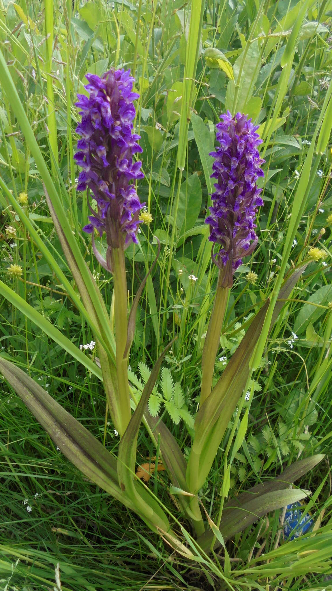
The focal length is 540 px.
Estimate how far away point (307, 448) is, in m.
0.431
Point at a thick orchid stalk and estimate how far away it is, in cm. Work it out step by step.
Position in the image: (110, 194)
Endpoints: (107, 72), (121, 433)
Size in pixels = sqrt((121 - 107)**2 + (433 - 72)**2) = 361 px
True size ~ 19.4 cm
Depth = focal length * true size / size in pixels = 540 * 19.4 / 361 = 29.0 cm
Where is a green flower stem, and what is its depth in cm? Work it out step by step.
Position in the image: (120, 335)
Endpoints: (118, 248), (122, 434)
Size in pixels = sqrt((122 - 118)**2 + (434 - 248)**2) = 186 px
True size ~ 11.1 cm
Depth = focal length * true size / size in pixels = 540 * 11.1 / 186 = 32.2 cm
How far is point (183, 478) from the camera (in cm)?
39.7
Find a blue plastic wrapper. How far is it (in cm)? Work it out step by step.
Position in the image: (296, 521)
Endpoints: (293, 539), (299, 501)
Size in pixels = sqrt((299 - 293)**2 + (539 - 501)**2) = 38 px
True size ~ 2.9 cm
Depth = focal length * true size / size in pixels = 540 * 2.9 / 38 = 41.2 cm
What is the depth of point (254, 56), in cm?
40.2
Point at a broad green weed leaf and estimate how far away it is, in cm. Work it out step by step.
Position in the image: (204, 147)
Endpoints: (197, 114), (211, 192)
Size in pixels = sqrt((211 - 197)**2 + (192 - 114)**2) = 79 px
True size ~ 6.5 cm
Depth = focal length * true size / size in pixels = 540 * 6.5 / 79 = 44.4 cm
